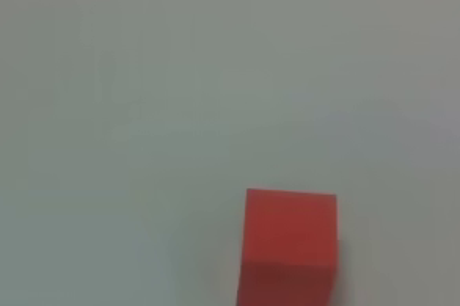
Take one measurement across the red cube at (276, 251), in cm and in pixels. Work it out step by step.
True size ≈ 3.8 cm
Edge pixels: (242, 249), (338, 257)
Size in pixels = √((338 - 242)² + (257 - 249)²) = 96 px
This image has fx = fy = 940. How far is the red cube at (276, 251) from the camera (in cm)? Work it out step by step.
Depth = focal length · true size / size in pixels = 940 · 3.8 / 96 = 37.2 cm
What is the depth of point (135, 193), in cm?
46.3
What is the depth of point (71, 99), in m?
0.509
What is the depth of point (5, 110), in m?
0.505
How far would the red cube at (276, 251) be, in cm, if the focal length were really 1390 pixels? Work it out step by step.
Depth = focal length · true size / size in pixels = 1390 · 3.8 / 96 = 55.0 cm
